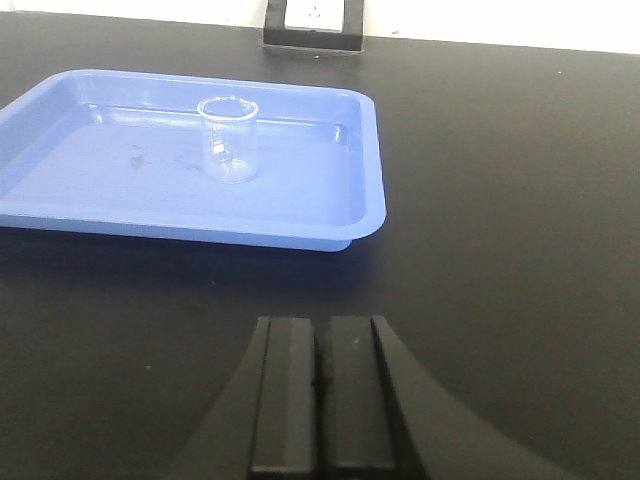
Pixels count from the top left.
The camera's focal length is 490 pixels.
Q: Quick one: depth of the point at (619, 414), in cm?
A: 25.8
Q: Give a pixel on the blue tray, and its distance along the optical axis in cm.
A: (370, 170), 37.5 cm
